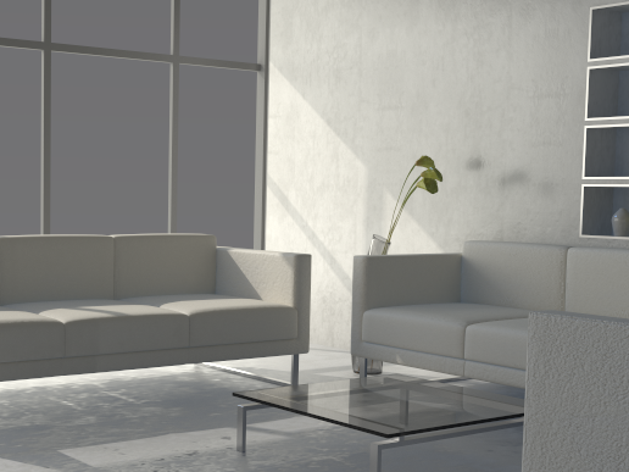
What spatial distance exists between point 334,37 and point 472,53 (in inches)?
39.5

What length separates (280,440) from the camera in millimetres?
3730

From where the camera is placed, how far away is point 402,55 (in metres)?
5.68

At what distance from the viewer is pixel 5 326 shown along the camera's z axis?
12.5ft

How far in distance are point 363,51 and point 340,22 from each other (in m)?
0.26

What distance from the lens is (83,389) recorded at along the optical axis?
14.9 feet

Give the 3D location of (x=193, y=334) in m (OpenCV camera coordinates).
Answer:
(-0.49, 0.40, 4.36)

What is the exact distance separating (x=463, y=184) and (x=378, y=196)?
587 millimetres

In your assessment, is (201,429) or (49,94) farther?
(49,94)

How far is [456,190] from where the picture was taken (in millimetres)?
5409

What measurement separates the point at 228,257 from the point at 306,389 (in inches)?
60.0

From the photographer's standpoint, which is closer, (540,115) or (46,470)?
(46,470)

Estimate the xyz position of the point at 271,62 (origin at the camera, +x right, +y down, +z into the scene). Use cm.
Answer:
(-26, -103, 650)

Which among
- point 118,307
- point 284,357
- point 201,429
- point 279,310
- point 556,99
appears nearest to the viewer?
point 201,429

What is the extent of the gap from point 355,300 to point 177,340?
85cm

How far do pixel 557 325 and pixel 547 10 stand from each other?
282 centimetres

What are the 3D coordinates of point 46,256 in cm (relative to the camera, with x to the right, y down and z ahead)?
(-115, 9, 457)

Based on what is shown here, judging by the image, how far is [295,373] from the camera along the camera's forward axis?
4.77 meters

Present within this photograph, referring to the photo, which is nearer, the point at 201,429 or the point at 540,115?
the point at 201,429

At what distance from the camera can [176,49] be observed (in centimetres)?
727

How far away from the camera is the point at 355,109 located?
595cm

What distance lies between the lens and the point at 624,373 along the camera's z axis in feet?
7.77

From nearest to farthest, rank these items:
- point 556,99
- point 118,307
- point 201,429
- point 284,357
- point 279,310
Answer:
point 201,429, point 118,307, point 279,310, point 556,99, point 284,357
